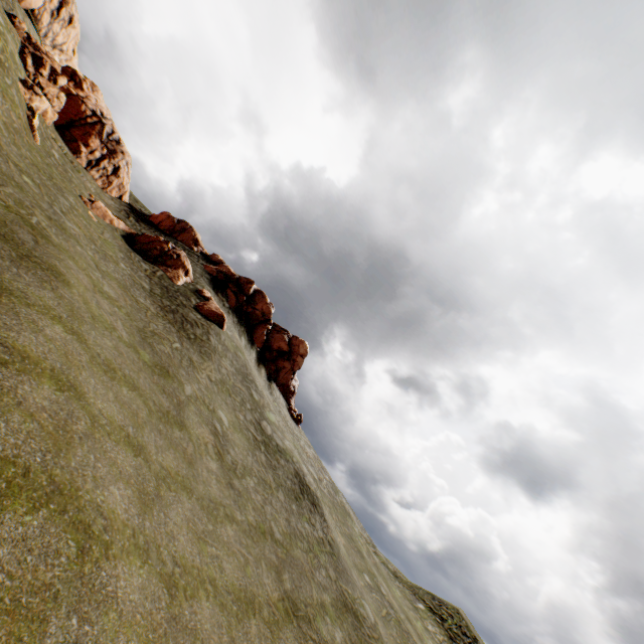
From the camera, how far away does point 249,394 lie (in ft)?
84.9

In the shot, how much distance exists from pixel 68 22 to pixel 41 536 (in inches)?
2914

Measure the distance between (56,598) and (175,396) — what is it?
10.9m

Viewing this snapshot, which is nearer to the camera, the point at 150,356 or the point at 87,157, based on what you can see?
the point at 150,356

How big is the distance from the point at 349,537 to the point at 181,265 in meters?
29.4

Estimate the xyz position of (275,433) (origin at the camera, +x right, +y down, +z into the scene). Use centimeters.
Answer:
(-368, 874, 2531)

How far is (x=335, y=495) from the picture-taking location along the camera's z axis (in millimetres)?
35969

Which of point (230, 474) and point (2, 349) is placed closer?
point (2, 349)

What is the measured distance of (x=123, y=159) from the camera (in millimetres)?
35688

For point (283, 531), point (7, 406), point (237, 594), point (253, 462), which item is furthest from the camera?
point (253, 462)

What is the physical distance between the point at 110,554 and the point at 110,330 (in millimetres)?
9564

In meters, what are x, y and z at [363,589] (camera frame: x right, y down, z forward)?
(2.91, 18.62, 22.44)

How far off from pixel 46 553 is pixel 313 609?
45.1 feet

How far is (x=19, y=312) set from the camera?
8.50m

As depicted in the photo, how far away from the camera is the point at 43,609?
4.72 m

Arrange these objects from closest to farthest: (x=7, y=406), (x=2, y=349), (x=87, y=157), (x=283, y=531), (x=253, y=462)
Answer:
(x=7, y=406) → (x=2, y=349) → (x=283, y=531) → (x=253, y=462) → (x=87, y=157)

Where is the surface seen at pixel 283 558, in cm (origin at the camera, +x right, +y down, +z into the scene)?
(-184, 1127, 1532)

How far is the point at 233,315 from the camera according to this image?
1373 inches

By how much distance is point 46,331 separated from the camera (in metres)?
8.94

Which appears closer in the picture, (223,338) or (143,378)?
(143,378)

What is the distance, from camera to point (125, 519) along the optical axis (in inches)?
293

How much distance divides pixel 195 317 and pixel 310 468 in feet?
67.0

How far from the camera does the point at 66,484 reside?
20.6ft
